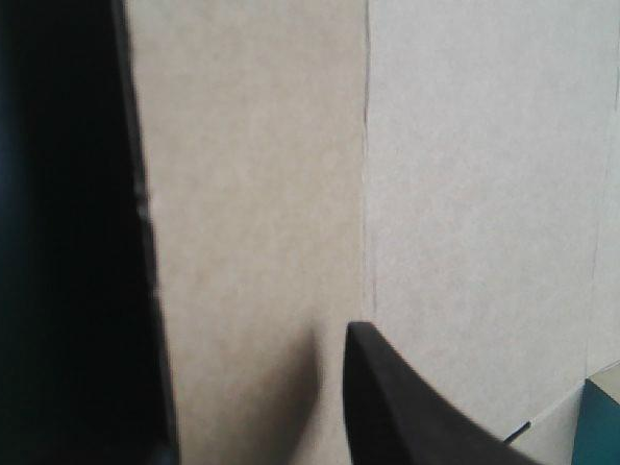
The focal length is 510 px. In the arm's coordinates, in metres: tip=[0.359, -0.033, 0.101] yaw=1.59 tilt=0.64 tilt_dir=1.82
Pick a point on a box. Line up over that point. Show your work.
Box: pixel (265, 209)
Where the gripper would land: (289, 359)
Gap right in the image ≈ -0.014 m
Gap up in the image ≈ 0.039 m
Image right, in the arm's axes = (cos(yaw), sin(yaw)) = (cos(1.59), sin(1.59)) = (-0.019, 1.000)
Image up, in the arm's axes = (-sin(yaw), cos(yaw)) = (-1.000, -0.019)
Move = gap right × image right + gap up × image up = -0.014 × (-0.019, 1.000) + 0.039 × (-1.000, -0.019) = (-0.039, -0.015) m
New position = tip + move = (0.359, -0.033) + (-0.039, -0.015) = (0.320, -0.048) m
Length of the move = √((-0.039)² + (-0.015)²) = 0.042 m
Lined up before the move (within 0.02 m)? 0.042 ≥ 0.02, so no
